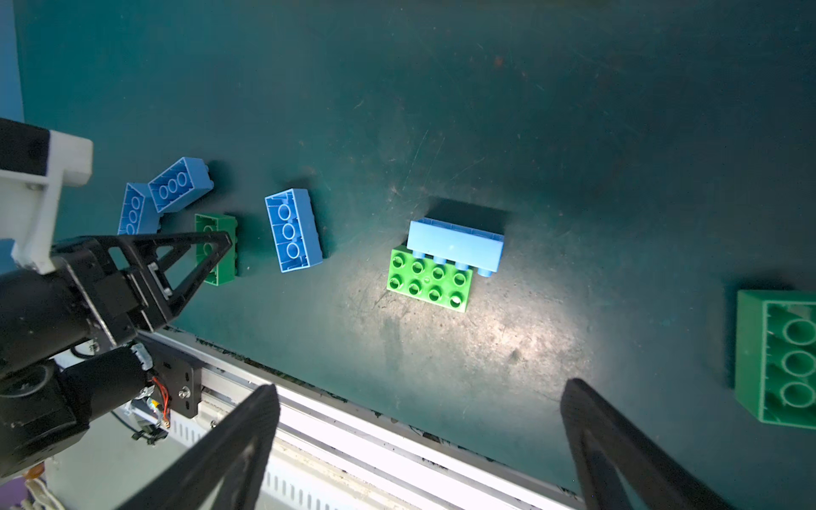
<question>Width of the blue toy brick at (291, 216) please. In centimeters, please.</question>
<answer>I'd put it at 3.8 cm.</answer>
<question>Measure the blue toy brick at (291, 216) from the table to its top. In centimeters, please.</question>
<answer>It's 2.3 cm tall.</answer>
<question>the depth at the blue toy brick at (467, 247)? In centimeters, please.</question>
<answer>I'd say 18.8 cm.</answer>
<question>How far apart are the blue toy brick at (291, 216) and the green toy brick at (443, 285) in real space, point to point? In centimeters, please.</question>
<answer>~13.9 cm</answer>
